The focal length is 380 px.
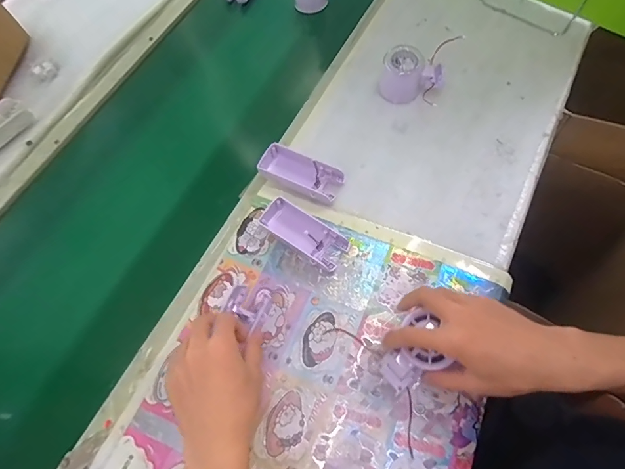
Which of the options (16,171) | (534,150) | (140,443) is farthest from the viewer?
(16,171)

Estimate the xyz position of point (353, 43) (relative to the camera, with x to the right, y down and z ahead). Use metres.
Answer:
(0.068, -0.308, 0.602)

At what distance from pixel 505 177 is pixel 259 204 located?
1.067 feet

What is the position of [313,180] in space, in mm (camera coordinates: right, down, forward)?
(3, -70, 493)

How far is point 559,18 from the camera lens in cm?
56.0

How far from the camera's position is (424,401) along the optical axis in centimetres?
38.6

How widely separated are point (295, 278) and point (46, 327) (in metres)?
0.367

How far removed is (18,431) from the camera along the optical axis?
1.541 feet

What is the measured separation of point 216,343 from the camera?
13.36 inches

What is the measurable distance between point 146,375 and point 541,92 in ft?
2.079

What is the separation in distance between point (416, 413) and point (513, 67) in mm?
492

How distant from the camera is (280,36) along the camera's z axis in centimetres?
69.4

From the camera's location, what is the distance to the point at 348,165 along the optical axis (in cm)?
50.1

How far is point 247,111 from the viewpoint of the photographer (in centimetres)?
74.7

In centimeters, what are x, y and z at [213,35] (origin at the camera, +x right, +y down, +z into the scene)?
(-17.9, -36.3, 70.0)

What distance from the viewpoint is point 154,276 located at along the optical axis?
0.636 meters

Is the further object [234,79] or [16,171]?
[234,79]

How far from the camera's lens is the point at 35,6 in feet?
2.347

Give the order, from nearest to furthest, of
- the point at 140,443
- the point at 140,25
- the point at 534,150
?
the point at 140,443 → the point at 534,150 → the point at 140,25

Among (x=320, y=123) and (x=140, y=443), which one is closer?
(x=140, y=443)

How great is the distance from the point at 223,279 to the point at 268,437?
7.11 inches

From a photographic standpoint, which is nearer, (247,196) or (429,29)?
(247,196)

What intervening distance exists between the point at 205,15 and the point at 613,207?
0.848 m
